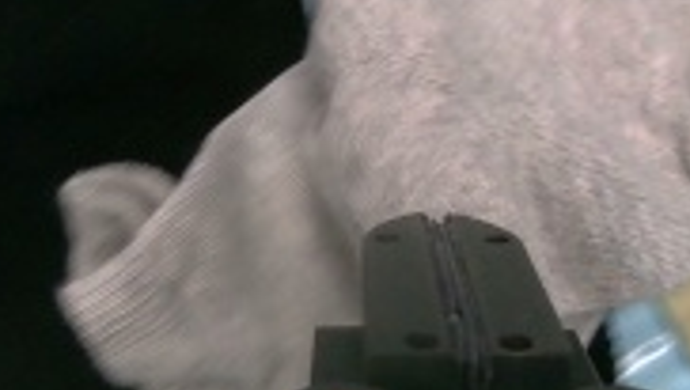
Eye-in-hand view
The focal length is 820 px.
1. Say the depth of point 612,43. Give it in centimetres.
Close to 15.1 centimetres.
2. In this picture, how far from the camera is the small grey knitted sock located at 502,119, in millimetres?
I'd say 139 millimetres.
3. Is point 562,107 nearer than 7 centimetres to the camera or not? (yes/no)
No.
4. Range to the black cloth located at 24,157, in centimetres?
14.9 centimetres, roughly.
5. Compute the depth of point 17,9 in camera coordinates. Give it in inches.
5.8 inches or so.
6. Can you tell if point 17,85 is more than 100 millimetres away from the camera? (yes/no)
Yes.
